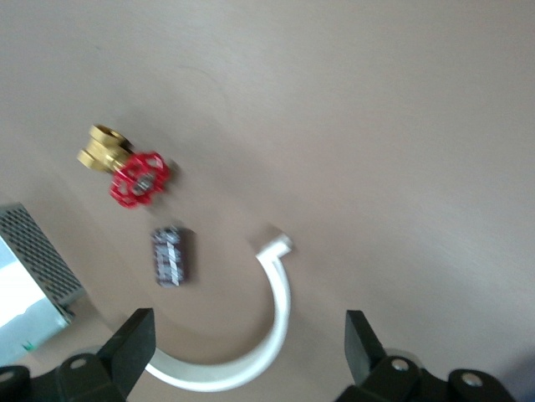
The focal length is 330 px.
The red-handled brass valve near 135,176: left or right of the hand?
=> Left.
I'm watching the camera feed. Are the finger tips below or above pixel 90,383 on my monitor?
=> Above.
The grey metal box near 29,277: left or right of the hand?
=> Left.
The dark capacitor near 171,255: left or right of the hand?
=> Left.
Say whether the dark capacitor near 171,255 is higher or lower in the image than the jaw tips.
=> Higher.
